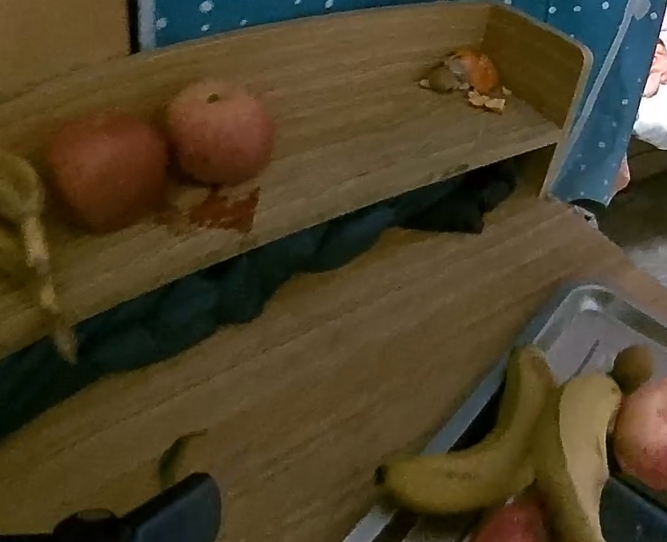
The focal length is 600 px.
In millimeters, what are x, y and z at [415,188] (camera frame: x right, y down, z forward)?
(54, -55, 392)

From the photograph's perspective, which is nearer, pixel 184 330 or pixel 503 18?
pixel 184 330

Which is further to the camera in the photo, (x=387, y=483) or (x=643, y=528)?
(x=387, y=483)

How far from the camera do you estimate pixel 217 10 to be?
35.6 centimetres

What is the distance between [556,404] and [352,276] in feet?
0.598

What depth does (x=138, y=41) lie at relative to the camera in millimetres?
348

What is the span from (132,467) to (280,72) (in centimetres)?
26.9

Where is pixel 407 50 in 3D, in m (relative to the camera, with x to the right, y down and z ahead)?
(0.054, -0.174, 0.448)

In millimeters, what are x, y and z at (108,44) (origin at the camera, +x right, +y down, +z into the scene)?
(-139, -139, 329)

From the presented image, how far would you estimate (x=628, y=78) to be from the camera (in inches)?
21.17

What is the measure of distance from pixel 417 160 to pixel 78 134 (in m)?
0.217

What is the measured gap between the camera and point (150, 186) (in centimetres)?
32.0

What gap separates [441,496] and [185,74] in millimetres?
286

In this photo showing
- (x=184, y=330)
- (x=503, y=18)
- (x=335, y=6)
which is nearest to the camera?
(x=184, y=330)

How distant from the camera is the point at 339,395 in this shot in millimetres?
339

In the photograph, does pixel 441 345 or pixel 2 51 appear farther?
pixel 441 345

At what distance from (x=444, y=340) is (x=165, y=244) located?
0.181 meters

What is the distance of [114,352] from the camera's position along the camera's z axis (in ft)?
1.072

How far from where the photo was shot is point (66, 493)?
28.4 centimetres

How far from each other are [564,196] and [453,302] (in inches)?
13.86

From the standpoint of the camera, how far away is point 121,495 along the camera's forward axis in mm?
286

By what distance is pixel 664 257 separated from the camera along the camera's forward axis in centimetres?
158.3

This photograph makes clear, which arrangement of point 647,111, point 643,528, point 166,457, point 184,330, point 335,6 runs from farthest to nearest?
1. point 647,111
2. point 335,6
3. point 184,330
4. point 166,457
5. point 643,528
